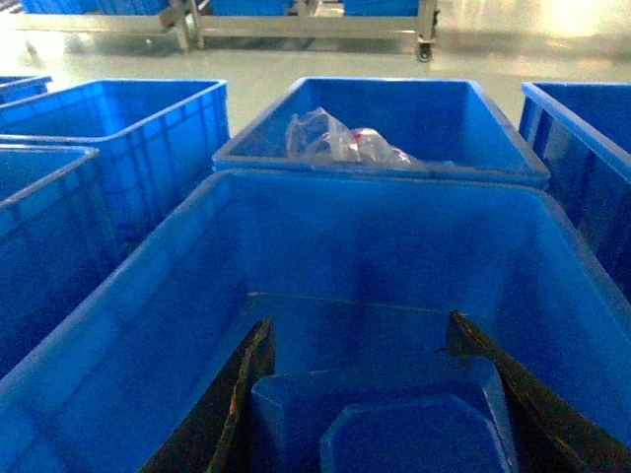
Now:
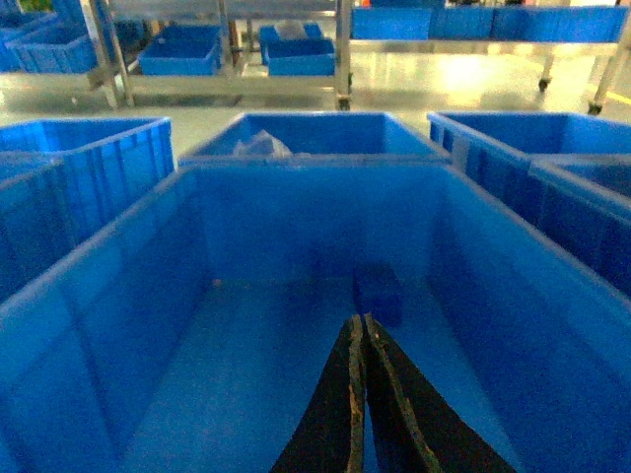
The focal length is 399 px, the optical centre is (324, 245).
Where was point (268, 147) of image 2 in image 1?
[326, 125]
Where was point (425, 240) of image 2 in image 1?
[498, 277]
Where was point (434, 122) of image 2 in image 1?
[529, 98]
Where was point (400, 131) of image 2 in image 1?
[485, 112]
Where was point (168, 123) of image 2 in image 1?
[223, 87]
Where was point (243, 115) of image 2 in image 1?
[303, 81]
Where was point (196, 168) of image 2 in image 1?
[231, 175]
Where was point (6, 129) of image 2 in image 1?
[66, 91]
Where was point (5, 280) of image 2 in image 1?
[33, 291]
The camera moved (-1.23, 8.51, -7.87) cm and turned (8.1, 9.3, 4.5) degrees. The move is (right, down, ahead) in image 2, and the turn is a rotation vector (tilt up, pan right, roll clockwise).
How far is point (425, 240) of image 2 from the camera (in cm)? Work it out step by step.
Match in image 1: (498, 277)
Lens distortion: small
With the camera's turn undone = (498, 277) rotated by (-8.1, -9.3, -4.5) degrees = (432, 321)
Disparity in y = 321 - 240 = 81 px
Pixels from centre = 321 - 245 = 76 px
Depth = (focal length * move down - pixels from centre * move ahead) / disparity = (399 * 8.51 - 76 * (-7.87)) / 81 = (3395.49 - (-598.12)) / 81 = 3993.61 / 81 = 49.3 cm
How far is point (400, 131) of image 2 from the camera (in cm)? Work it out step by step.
Match in image 1: (485, 112)
Lens distortion: small
With the camera's turn undone = (485, 112) rotated by (-8.1, -9.3, -4.5) degrees = (402, 168)
Disparity in y = 168 - 131 = 37 px
Pixels from centre = 168 - 245 = -77 px
Depth = (focal length * move down - pixels from centre * move ahead) / disparity = (399 * 8.51 - (-77) * (-7.87)) / 37 = (3395.49 - 605.99) / 37 = 2789.5 / 37 = 75.4 cm
